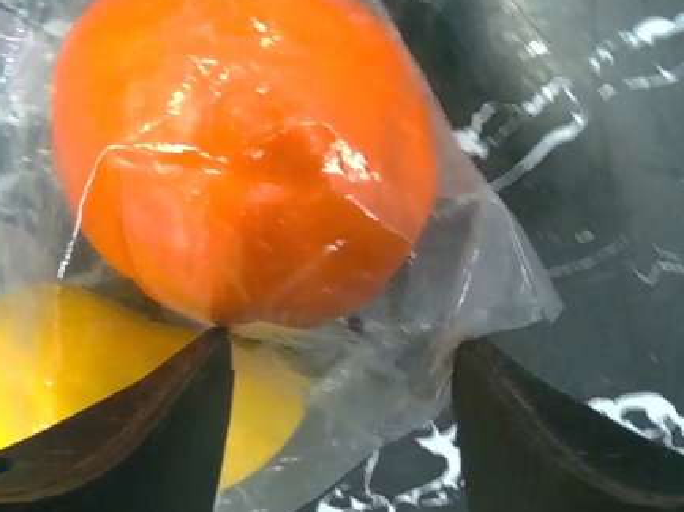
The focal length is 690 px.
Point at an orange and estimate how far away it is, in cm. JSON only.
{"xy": [242, 131], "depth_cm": 12.5}
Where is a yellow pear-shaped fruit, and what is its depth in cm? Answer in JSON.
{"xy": [48, 346], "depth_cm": 15.9}
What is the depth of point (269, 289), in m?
0.133
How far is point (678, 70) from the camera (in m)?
0.159
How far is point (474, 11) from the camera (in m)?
0.160
